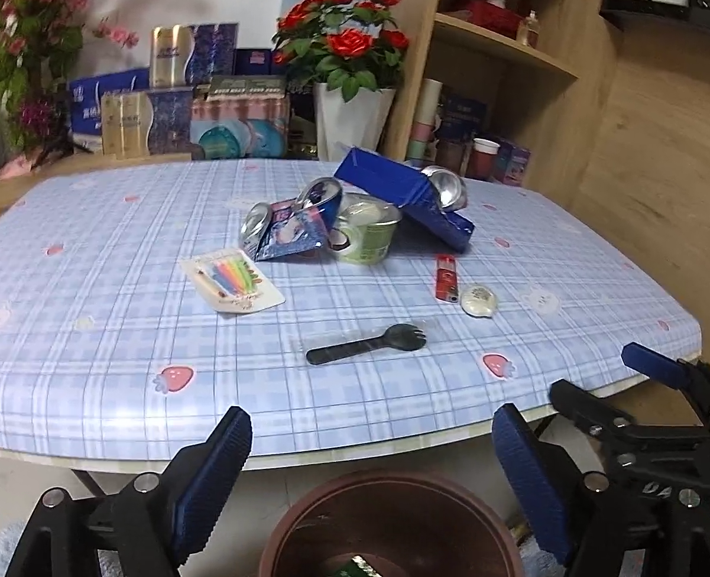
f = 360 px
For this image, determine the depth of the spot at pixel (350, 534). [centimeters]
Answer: About 44.4 cm
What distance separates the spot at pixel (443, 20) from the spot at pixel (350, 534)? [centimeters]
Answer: About 91.7 cm
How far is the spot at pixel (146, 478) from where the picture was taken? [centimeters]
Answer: About 7.0 cm
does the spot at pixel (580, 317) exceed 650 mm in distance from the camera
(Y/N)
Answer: N
